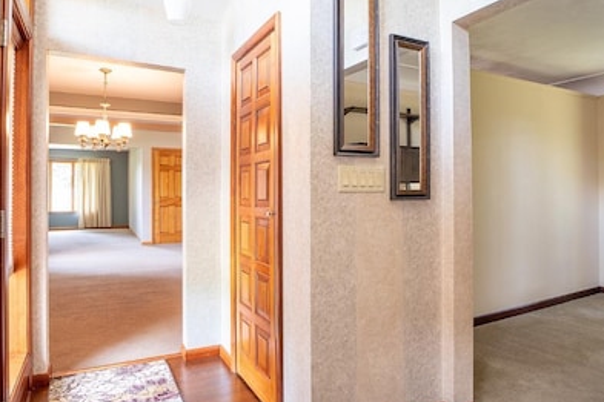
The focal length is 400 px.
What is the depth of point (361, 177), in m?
1.95
